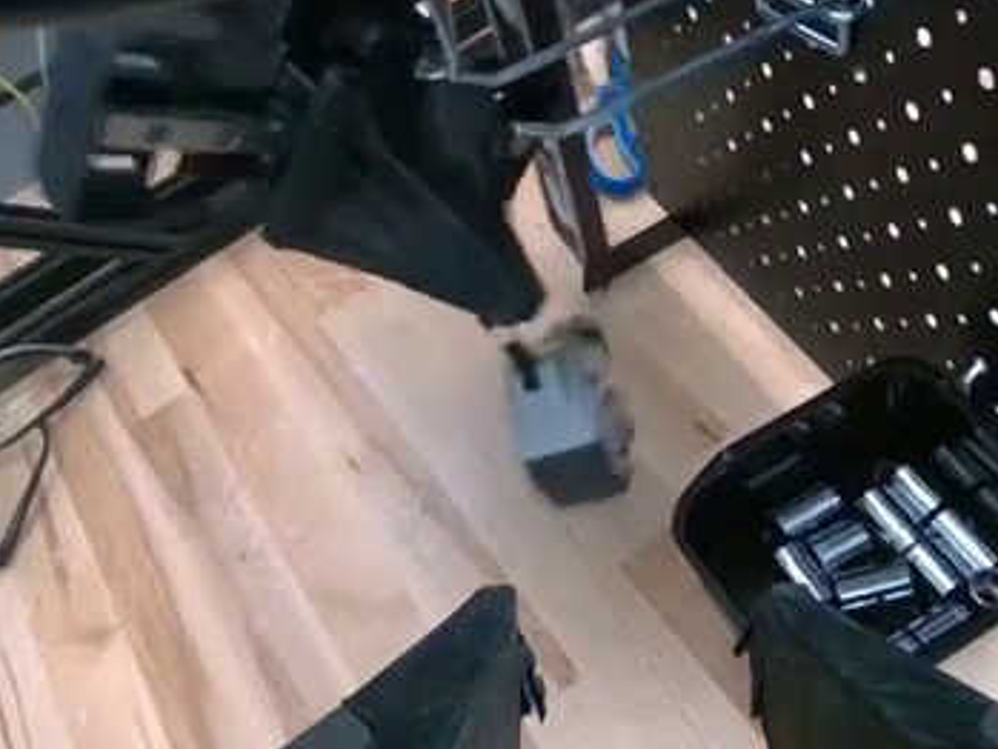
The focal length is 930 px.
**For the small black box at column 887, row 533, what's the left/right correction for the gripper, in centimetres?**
Right: 11.1cm.

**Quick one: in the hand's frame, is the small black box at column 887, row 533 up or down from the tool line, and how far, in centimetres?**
Down: 9.0cm.

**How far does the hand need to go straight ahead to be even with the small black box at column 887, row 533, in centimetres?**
Around 21.9cm.

